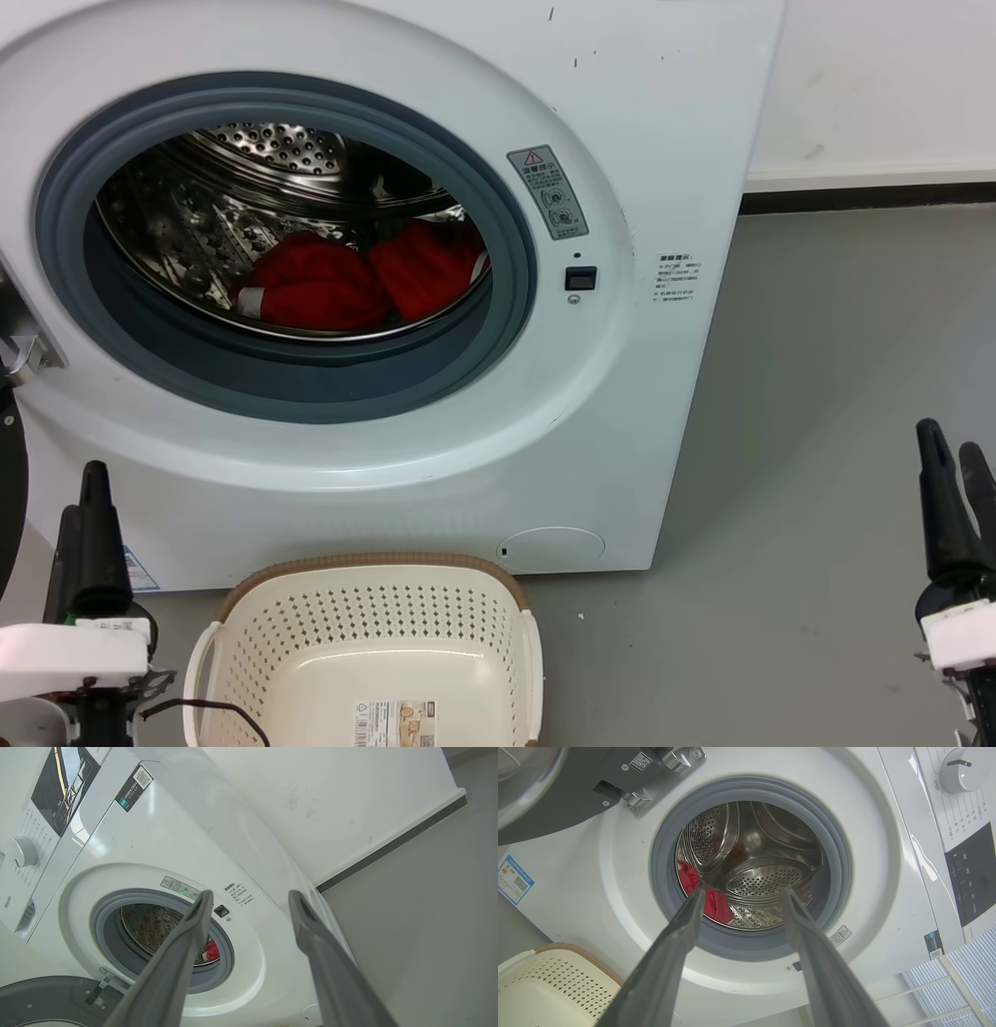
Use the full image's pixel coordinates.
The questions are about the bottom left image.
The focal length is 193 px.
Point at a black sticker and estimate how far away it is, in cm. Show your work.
Pixel: (133, 786)
Edges: (125, 782), (141, 794)
Size in pixels = sqrt((141 - 125)^2 + (794 - 782)^2) = 20 px
Physical size ≈ 2.7 cm
Distance from the camera = focal length * physical size / size in pixels = 193 * 2.7 / 20 = 26.1 cm
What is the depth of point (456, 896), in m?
0.554
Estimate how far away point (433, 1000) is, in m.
0.429
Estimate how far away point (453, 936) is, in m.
0.493
